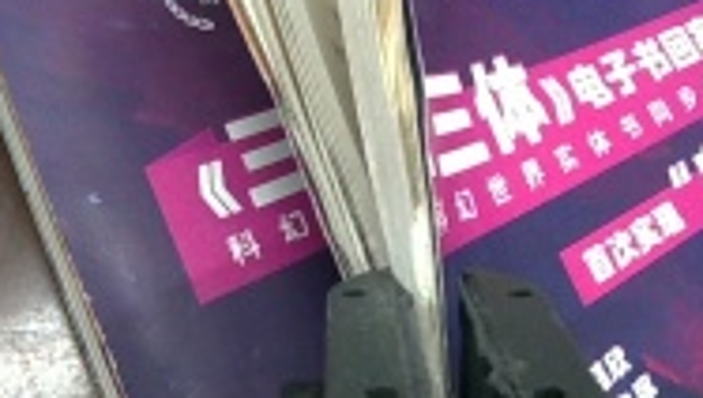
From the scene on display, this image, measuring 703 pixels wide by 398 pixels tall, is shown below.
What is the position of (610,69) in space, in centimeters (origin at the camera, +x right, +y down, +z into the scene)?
(5.2, -2.6, 16.7)

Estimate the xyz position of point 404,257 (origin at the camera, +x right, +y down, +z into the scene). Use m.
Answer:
(0.007, 0.008, 0.103)

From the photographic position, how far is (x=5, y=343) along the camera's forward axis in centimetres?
11.9

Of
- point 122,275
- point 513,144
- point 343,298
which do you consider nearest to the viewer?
point 343,298

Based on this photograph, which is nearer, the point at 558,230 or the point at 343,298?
the point at 343,298

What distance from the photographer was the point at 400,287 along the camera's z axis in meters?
0.100

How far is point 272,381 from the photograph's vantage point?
0.118 metres

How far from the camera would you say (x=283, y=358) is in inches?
4.73

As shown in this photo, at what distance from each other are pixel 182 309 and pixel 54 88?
4.1 cm

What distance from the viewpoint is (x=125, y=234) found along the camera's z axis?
122 mm

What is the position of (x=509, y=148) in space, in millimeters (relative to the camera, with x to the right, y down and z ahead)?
(27, -8, 139)

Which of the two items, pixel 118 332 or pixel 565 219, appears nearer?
pixel 118 332

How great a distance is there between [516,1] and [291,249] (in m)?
0.080

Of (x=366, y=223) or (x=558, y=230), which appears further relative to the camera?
(x=558, y=230)

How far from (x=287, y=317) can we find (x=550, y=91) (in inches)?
2.75

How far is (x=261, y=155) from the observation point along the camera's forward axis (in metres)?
0.131

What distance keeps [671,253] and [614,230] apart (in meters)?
0.013

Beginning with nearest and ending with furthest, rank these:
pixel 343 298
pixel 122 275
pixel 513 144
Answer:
pixel 343 298 → pixel 122 275 → pixel 513 144

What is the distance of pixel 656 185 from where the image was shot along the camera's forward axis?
0.155 metres

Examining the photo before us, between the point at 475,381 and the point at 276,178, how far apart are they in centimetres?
5.1

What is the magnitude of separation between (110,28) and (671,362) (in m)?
0.106

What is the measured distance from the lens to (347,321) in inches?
3.56

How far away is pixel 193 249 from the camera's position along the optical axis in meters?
0.124
